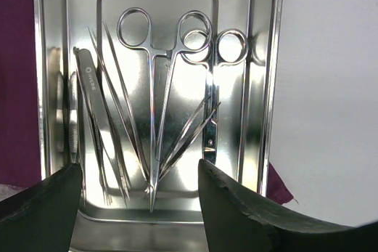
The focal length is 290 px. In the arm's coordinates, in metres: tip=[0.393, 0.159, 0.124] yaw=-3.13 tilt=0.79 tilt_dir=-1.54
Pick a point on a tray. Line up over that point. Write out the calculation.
Tray: pixel (52, 64)
Spot straight below the gripper: (144, 144)
Offset right in the image ≈ -0.065 m
Offset up in the image ≈ 0.064 m
Image right, in the arm's axes = (cos(yaw), sin(yaw)) = (cos(-3.13), sin(-3.13)) = (-1.000, -0.012)
Image up, in the arm's axes = (-sin(yaw), cos(yaw)) = (0.012, -1.000)
Move = offset right × image right + offset up × image up = -0.065 × (-1.000, -0.012) + 0.064 × (0.012, -1.000) = (0.066, -0.063) m
Goal = tip + move = (0.393, 0.159) + (0.066, -0.063) = (0.459, 0.096) m
Distance to move = √(0.066² + (-0.063)²) = 0.091 m
Lined up before the move (within 0.02 m)? 0.091 ≥ 0.02, so no
